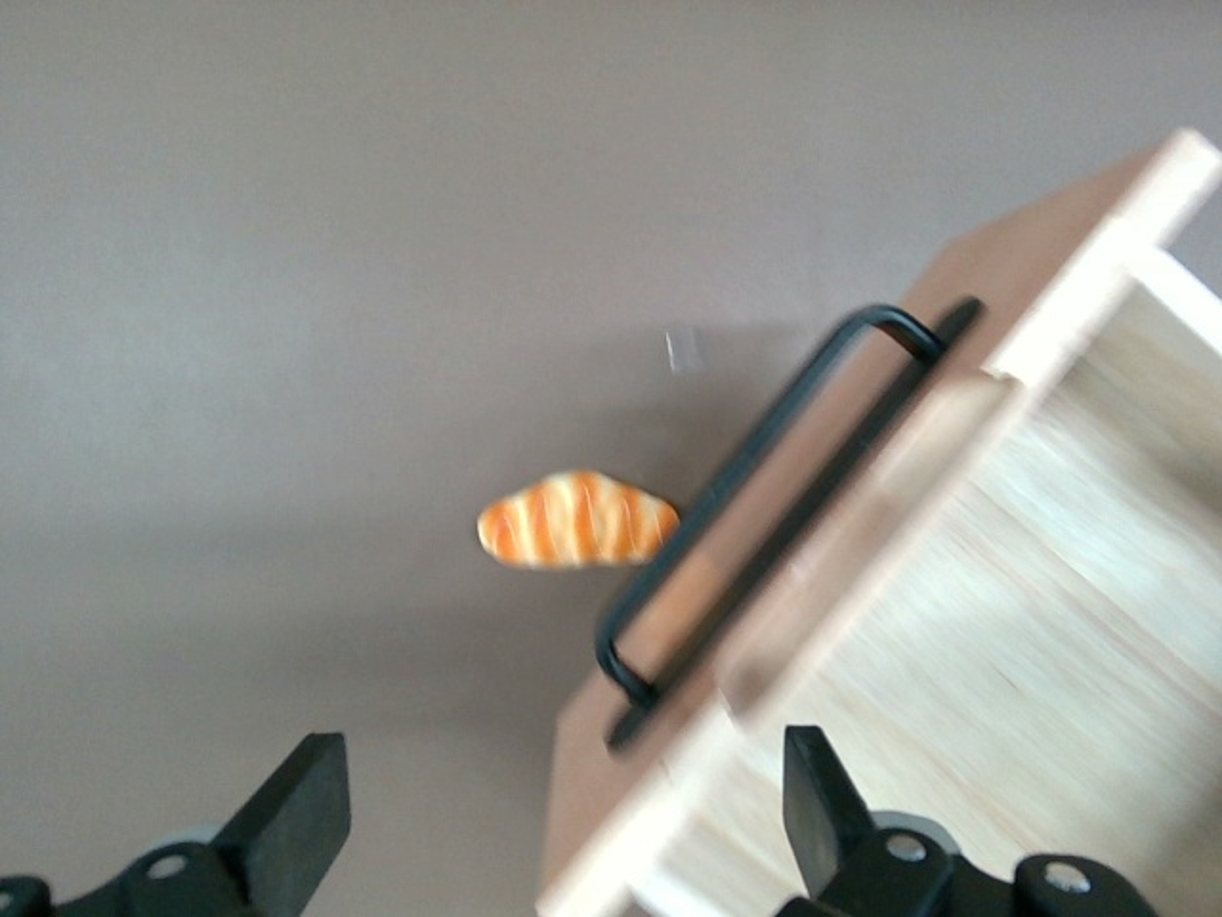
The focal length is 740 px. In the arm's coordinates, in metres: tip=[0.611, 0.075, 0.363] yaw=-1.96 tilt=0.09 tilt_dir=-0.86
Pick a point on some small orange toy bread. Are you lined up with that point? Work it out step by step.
Small orange toy bread: pixel (569, 520)
Where the gripper would land: (575, 504)
Error right in the image ≈ -0.003 m
Error up in the image ≈ -0.010 m
Image right, in the arm's axes = (cos(yaw), sin(yaw)) = (cos(-1.96), sin(-1.96)) = (-0.379, -0.925)
Image up, in the arm's axes = (-sin(yaw), cos(yaw)) = (0.925, -0.379)
Move = error right × image right + error up × image up = -0.003 × (-0.379, -0.925) + (-0.010) × (0.925, -0.379) = (-0.008, 0.007) m
Target = tip + move = (0.611, 0.075) + (-0.008, 0.007) = (0.603, 0.082) m
Distance to move = √((-0.008)² + 0.007²) = 0.011 m
Lined up (within 0.02 m)? 0.011 < 0.02, so yes
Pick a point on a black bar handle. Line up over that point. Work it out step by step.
Black bar handle: pixel (927, 344)
Where the gripper would land: (575, 504)
Error right in the image ≈ 0.124 m
Error up in the image ≈ 0.085 m
Image right, in the arm's axes = (cos(yaw), sin(yaw)) = (cos(-1.96), sin(-1.96)) = (-0.379, -0.925)
Image up, in the arm's axes = (-sin(yaw), cos(yaw)) = (0.925, -0.379)
Move = error right × image right + error up × image up = 0.124 × (-0.379, -0.925) + 0.085 × (0.925, -0.379) = (0.032, -0.147) m
Target = tip + move = (0.611, 0.075) + (0.032, -0.147) = (0.643, -0.072) m
Distance to move = √(0.032² + (-0.147)²) = 0.150 m
Lined up before moving (within 0.02 m)? 0.150 ≥ 0.02, so no
